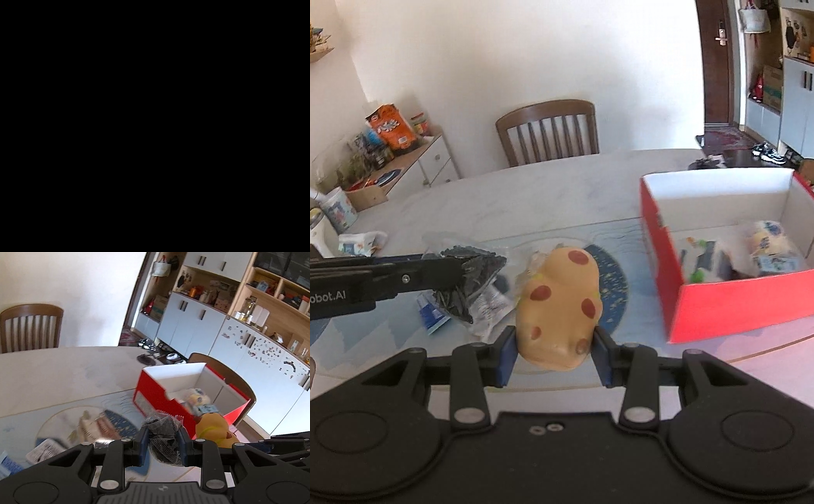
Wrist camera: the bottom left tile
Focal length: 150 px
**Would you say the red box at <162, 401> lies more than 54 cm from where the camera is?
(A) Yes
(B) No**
(B) No

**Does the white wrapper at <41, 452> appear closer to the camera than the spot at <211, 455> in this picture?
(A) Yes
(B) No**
(B) No

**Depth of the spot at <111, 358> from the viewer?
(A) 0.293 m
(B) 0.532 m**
(B) 0.532 m

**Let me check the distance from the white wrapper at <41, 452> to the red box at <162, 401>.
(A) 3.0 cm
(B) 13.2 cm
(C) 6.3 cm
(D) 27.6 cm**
(D) 27.6 cm

